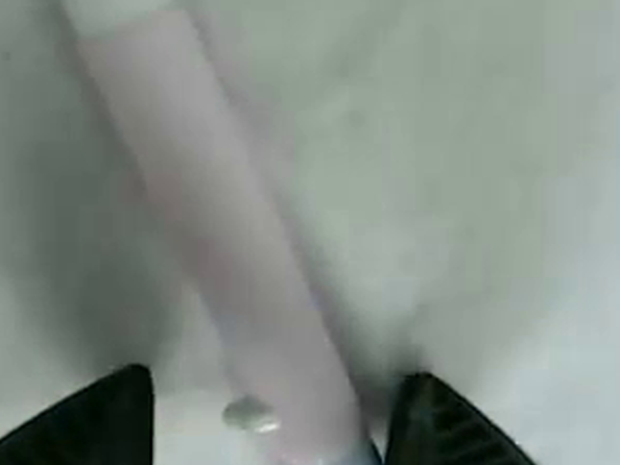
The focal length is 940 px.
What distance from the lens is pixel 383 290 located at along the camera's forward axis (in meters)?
0.138

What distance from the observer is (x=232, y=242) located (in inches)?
5.03

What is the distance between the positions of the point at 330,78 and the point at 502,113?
24mm

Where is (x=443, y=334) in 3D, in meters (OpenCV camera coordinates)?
(0.020, 0.015, 0.142)

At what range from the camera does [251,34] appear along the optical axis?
12.0 centimetres

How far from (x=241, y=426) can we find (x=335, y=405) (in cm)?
1.4

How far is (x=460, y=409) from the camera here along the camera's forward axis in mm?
119

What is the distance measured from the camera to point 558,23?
125 mm

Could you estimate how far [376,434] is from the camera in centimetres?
14.8

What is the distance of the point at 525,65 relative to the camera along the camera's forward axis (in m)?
0.127

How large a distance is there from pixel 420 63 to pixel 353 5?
0.012 metres

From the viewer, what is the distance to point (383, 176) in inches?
5.13

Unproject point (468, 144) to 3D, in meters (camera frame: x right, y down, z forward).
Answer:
(0.021, -0.012, 0.130)

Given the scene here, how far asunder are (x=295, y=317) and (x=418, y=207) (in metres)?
0.023
